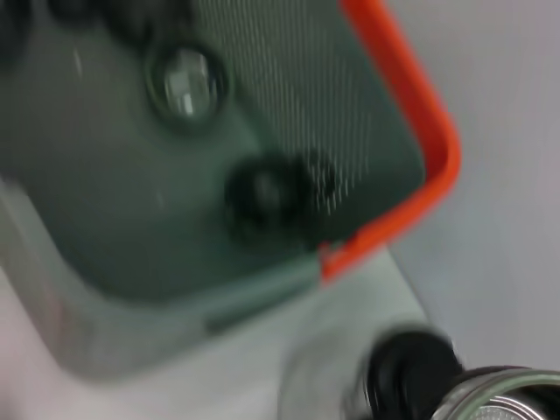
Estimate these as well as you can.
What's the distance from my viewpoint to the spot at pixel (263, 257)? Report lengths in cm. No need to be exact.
47 cm
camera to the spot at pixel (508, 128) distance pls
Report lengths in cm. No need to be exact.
37 cm
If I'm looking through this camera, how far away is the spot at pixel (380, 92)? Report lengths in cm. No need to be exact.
37 cm
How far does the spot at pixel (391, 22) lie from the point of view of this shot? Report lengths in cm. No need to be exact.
37 cm
